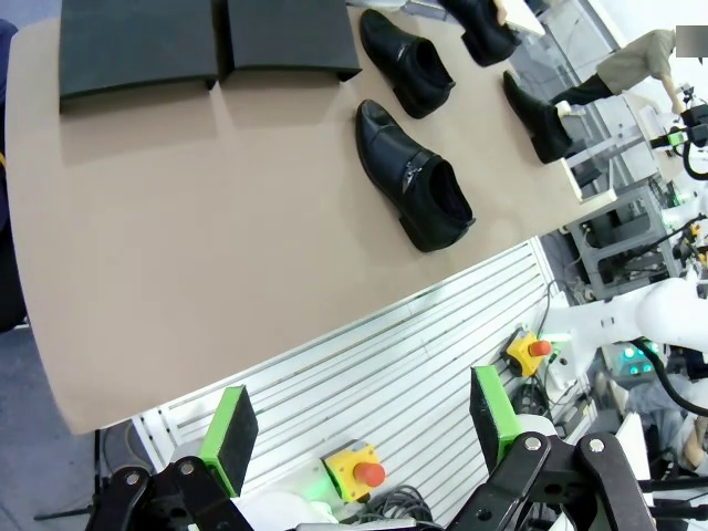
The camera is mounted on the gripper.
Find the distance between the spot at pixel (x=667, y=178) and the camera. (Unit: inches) ~73.2in
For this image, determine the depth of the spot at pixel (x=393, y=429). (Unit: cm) ~69.2cm
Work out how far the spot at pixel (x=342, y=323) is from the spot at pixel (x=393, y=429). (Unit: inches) ~11.0in
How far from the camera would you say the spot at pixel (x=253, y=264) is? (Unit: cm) ~49.7cm
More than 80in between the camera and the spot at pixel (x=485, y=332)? no
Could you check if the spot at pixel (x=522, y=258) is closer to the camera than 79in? yes
